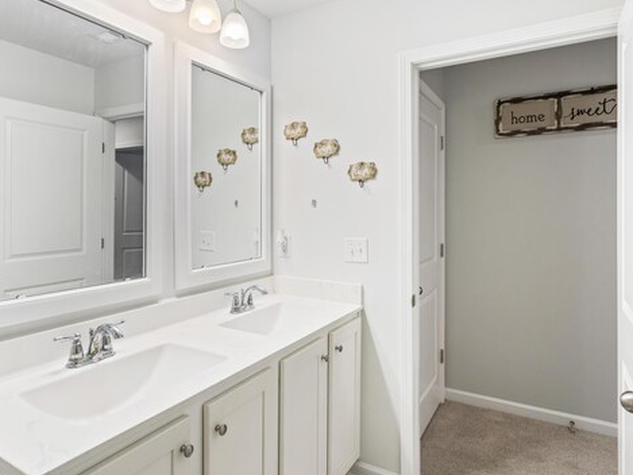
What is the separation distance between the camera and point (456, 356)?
299 cm

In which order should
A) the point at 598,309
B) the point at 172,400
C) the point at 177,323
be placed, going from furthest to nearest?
the point at 598,309, the point at 177,323, the point at 172,400

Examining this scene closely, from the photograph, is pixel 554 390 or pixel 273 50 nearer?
pixel 273 50

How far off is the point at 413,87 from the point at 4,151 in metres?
1.64

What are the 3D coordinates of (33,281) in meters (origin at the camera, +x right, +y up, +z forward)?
(-0.90, -0.14, 1.28)

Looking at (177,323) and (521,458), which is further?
(521,458)

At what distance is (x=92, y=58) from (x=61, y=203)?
54cm

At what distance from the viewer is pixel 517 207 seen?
274 cm

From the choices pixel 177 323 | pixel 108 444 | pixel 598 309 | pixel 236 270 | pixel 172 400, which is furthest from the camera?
pixel 598 309

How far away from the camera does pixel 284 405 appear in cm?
149

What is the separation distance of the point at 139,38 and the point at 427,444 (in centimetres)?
253

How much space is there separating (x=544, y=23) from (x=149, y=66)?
5.17ft

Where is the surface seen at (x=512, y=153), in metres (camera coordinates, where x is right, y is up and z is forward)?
(1.28, 0.56, 2.74)

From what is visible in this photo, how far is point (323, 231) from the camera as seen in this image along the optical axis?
217 cm

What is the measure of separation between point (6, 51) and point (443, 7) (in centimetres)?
171

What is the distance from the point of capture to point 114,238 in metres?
1.53

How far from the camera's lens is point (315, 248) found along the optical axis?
2.21 m

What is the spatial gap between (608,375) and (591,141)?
139 centimetres

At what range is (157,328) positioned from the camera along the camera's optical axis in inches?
64.0

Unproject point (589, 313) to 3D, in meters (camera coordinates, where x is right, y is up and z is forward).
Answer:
(1.63, -0.45, 2.58)

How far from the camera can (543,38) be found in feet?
5.37

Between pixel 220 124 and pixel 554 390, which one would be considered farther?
pixel 554 390

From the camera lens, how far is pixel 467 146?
113 inches
